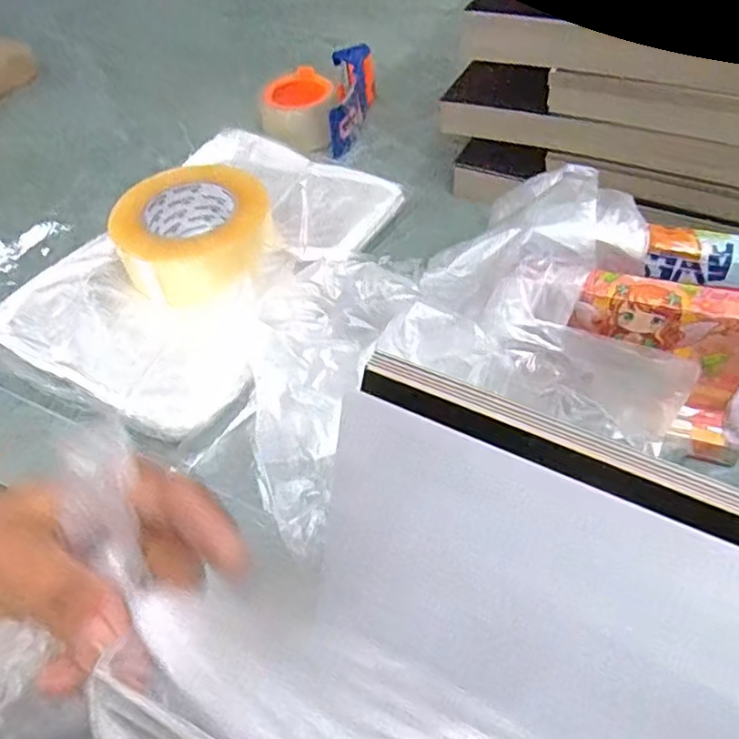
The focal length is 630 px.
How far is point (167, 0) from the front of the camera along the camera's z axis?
42.80 inches

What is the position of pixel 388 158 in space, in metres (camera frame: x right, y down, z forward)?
(0.021, -0.234, 0.696)

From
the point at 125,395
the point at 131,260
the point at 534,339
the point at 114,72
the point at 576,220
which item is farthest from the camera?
the point at 114,72

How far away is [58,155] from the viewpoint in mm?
731

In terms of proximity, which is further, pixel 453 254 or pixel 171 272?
pixel 171 272

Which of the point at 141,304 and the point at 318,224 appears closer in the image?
the point at 141,304

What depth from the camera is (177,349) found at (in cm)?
49.2

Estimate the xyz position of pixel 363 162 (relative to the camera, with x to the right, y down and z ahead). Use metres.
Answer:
(-0.007, -0.228, 0.689)

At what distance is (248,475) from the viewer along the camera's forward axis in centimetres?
44.2

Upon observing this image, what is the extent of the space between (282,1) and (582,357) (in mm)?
901

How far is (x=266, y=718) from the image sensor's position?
0.164m

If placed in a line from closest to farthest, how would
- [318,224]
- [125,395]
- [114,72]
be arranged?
[125,395], [318,224], [114,72]

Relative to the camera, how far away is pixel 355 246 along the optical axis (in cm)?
57.4

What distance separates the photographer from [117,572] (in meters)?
0.193

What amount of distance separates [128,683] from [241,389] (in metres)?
0.319

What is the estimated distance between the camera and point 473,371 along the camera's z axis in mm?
370

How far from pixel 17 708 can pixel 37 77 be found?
0.917 meters

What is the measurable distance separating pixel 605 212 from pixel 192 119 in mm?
580

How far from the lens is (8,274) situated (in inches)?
23.08

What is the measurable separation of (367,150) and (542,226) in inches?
13.49

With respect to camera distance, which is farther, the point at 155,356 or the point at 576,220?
the point at 155,356

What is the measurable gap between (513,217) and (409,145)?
1.041 feet

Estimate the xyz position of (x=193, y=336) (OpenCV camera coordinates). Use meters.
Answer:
(-0.139, -0.026, 0.496)
